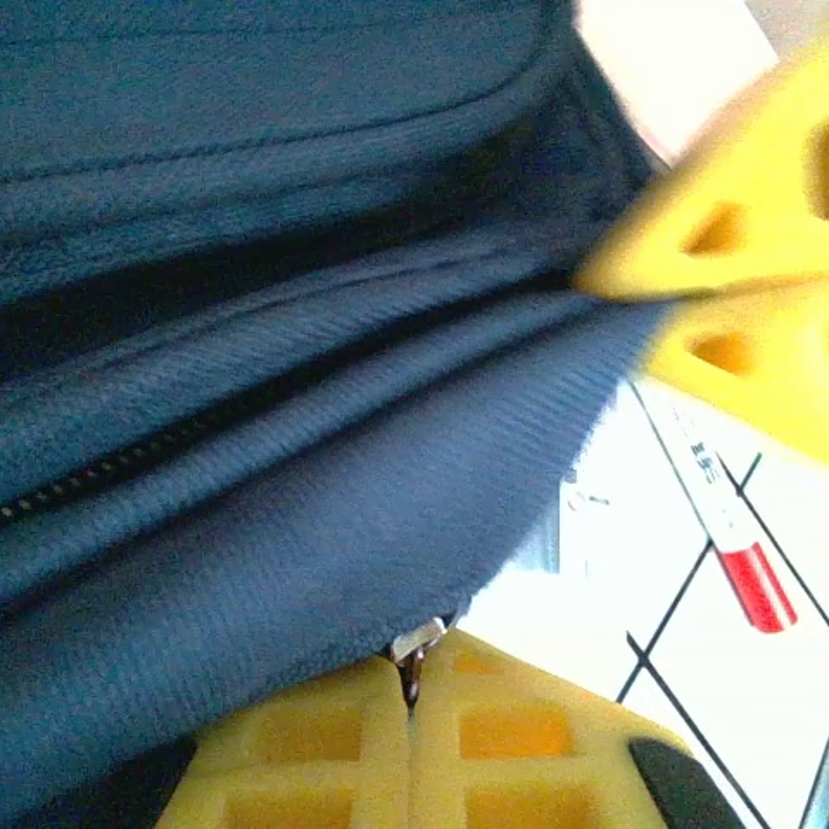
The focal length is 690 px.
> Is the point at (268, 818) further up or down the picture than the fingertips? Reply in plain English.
In the picture, the point at (268, 818) appears further down.
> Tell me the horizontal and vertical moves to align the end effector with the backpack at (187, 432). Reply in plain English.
Jog 2.0 cm left and 4.3 cm up.
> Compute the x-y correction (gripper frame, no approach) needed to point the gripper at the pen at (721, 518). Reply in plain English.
The gripper should go 12.9 cm right and 8.4 cm down.
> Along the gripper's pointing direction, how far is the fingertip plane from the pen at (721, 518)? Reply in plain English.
Close to 15.7 cm.
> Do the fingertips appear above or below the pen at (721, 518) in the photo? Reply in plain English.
The fingertips appear below the pen at (721, 518) in the photo.
